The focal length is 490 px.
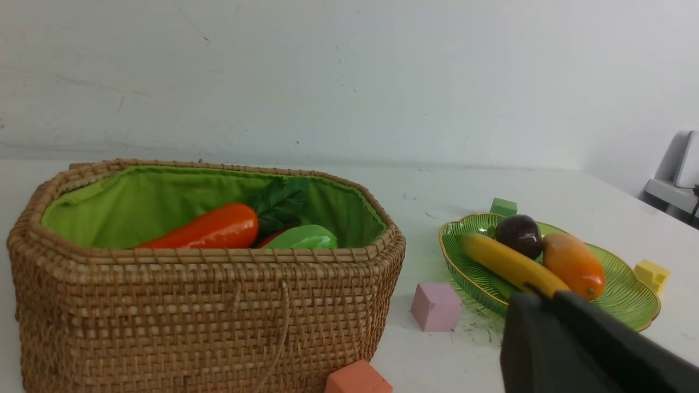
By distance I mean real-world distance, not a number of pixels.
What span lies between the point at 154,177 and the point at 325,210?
0.490 ft

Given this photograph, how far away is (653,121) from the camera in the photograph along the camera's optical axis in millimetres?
970

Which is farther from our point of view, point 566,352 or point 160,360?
point 160,360

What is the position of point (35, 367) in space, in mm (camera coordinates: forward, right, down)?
(313, -201, 105)

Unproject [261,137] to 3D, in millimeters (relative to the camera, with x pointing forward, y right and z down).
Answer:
(765, -141, -101)

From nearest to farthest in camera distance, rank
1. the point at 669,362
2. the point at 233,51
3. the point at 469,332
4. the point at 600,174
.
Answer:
the point at 669,362
the point at 469,332
the point at 233,51
the point at 600,174

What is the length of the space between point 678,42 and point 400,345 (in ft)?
2.689

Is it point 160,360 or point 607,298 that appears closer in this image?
point 160,360

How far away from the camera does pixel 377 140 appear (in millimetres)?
820

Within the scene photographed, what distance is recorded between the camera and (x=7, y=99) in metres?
0.631

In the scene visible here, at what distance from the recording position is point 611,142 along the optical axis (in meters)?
0.968

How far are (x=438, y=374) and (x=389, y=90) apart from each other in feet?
1.585

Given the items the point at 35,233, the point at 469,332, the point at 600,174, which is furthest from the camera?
the point at 600,174

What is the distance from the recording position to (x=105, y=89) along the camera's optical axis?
663 millimetres

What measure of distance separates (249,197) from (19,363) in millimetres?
206

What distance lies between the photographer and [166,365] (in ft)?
1.023

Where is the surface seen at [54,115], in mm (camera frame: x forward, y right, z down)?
(660, -397, -115)

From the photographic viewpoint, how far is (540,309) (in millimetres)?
102

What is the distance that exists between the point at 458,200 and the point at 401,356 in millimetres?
375

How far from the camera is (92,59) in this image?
63.9 centimetres

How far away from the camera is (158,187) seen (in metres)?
0.412

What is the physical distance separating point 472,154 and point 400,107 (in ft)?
0.579
